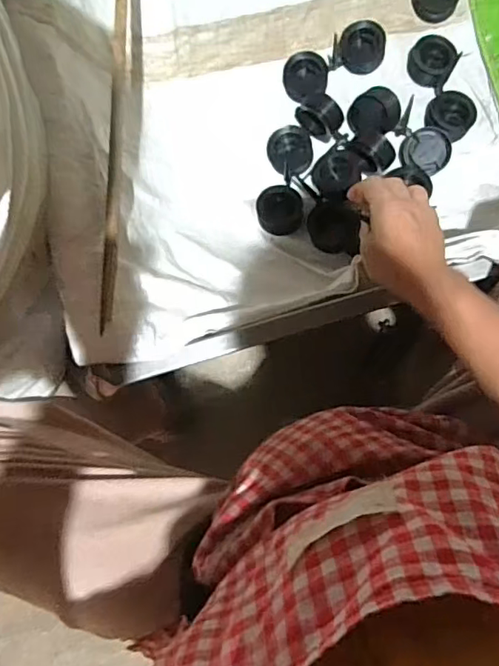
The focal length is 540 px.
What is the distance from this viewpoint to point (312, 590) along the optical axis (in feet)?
0.811

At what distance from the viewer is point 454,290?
1.354ft

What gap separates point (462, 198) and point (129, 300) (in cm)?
42.7

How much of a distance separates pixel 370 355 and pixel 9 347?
46.9 cm

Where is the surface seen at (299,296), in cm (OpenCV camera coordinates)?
(5.8, -4.3, 62.0)

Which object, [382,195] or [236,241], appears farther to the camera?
[236,241]

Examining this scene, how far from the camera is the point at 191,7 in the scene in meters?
0.740

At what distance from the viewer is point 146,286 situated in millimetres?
581

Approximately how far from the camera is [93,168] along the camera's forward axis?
600 millimetres

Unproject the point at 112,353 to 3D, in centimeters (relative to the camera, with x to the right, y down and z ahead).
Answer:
(-13.6, 1.8, 55.1)

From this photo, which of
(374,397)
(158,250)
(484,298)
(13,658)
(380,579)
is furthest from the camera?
(13,658)

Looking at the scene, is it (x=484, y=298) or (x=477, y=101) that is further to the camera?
(x=477, y=101)

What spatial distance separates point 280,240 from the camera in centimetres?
69.5

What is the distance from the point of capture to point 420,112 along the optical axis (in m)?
0.683

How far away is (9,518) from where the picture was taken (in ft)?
1.379

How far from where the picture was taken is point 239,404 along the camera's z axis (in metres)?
0.806

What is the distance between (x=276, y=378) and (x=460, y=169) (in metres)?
0.384

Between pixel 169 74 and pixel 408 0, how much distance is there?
34.1 centimetres

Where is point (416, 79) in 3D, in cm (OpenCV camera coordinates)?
(22.2, -33.6, 69.2)

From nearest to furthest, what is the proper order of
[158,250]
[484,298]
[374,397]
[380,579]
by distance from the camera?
[380,579], [484,298], [158,250], [374,397]

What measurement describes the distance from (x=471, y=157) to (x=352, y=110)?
0.550ft

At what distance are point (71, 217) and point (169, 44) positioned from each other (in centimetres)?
32.9

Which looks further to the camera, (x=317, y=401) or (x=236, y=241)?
(x=317, y=401)
